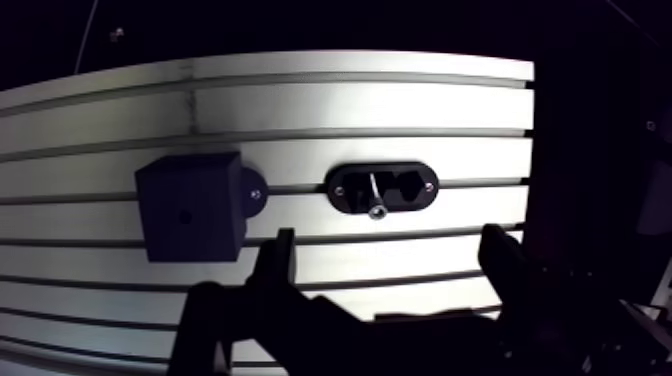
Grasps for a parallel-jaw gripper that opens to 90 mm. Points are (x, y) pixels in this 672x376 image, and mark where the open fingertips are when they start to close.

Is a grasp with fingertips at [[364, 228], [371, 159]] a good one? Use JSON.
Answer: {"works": true}

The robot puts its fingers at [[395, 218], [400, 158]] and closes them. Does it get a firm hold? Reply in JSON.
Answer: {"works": true}

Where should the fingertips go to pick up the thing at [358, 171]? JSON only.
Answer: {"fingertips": [[384, 156], [390, 227]]}

